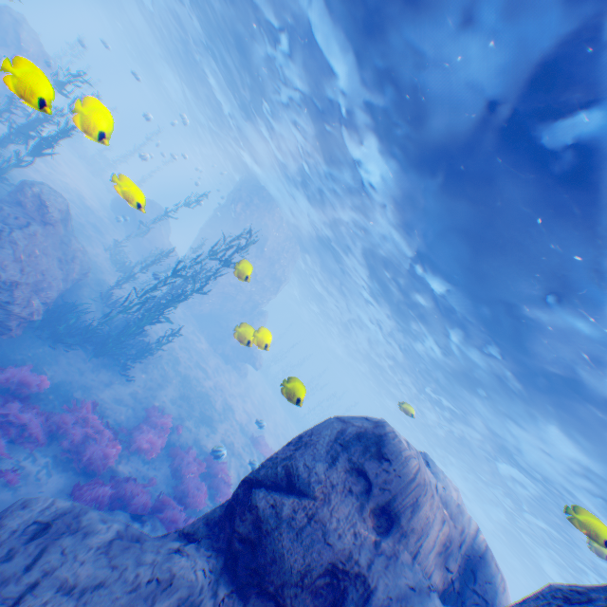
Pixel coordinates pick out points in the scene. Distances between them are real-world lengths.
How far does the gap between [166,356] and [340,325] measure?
2665cm

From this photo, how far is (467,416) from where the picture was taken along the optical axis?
21.4 metres

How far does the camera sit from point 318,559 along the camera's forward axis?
4.79 m

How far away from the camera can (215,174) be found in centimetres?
4991

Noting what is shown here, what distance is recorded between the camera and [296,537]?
485 centimetres

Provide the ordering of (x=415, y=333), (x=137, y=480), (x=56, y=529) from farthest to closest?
1. (x=415, y=333)
2. (x=137, y=480)
3. (x=56, y=529)

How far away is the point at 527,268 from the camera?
29.6 feet

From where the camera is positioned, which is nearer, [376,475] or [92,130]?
[92,130]

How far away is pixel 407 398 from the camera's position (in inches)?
1339

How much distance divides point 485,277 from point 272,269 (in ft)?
74.3

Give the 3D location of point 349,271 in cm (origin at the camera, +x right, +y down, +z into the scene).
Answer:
(352, -243, 2322)

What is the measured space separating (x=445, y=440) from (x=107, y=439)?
31.3 meters

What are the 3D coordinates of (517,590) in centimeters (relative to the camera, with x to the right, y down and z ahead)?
(4059, 5444, 5759)

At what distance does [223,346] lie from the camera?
27.9 metres

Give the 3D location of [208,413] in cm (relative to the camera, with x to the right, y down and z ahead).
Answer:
(-535, 615, 1705)

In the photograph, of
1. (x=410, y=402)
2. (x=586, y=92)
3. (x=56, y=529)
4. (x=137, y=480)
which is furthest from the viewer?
(x=410, y=402)

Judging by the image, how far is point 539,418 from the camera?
44.7ft

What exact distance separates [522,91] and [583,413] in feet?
36.1

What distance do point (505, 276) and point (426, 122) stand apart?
5452 millimetres

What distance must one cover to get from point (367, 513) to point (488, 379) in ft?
42.4

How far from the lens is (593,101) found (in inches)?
216

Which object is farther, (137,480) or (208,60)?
(208,60)

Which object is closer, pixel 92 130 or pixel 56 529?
pixel 92 130
